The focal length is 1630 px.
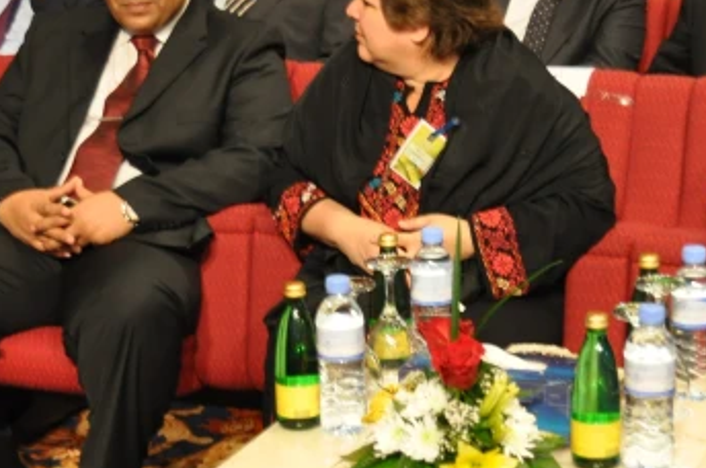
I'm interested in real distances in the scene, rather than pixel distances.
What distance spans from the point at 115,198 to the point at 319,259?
469 mm

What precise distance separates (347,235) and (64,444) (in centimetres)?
114

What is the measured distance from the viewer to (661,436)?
2145 millimetres

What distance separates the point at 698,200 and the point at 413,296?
0.99 metres

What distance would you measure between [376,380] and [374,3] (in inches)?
32.9

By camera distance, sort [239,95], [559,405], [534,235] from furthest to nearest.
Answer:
[239,95]
[534,235]
[559,405]

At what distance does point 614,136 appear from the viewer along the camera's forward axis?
333 centimetres

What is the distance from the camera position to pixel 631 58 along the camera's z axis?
418cm

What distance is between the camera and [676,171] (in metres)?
3.28

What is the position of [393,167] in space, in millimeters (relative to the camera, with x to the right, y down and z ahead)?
(75, -125, 3044)

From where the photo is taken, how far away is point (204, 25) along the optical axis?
11.6ft

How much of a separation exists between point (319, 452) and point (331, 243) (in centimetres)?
87

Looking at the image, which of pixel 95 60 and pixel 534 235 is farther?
pixel 95 60

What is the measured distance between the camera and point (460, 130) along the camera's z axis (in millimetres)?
3001

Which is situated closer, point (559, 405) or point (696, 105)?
point (559, 405)

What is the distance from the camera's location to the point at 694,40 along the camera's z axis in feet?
13.5

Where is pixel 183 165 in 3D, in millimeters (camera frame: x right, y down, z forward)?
(-351, -143, 3373)

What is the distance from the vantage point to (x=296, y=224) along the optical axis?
3.14m

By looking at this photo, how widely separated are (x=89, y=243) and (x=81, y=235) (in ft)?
0.15

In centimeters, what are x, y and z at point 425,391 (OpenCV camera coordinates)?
(9, 20, 209)

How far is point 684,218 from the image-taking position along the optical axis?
3.27 m

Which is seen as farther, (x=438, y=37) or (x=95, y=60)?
(x=95, y=60)

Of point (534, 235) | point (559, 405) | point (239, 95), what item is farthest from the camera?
point (239, 95)
